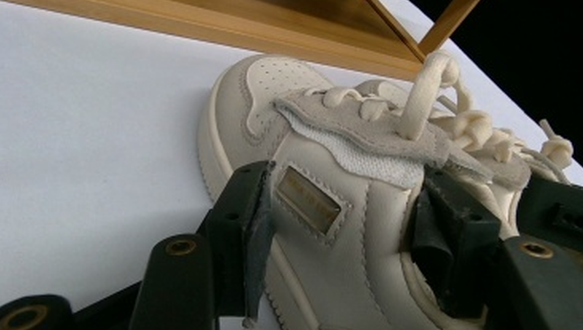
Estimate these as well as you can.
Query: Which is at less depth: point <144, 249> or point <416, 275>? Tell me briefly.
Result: Depth-wise, of point <144, 249> and point <416, 275>, the nearer is point <416, 275>.
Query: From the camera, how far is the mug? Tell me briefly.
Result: I can't tell, because I don't see any mug.
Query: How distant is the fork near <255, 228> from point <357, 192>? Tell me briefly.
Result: I can't see the fork here.
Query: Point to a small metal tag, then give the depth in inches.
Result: <309, 198>, 3.5 inches
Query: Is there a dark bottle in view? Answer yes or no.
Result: no
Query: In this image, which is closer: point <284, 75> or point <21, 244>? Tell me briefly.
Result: Between point <284, 75> and point <21, 244>, the one that comes first in depth is point <21, 244>.
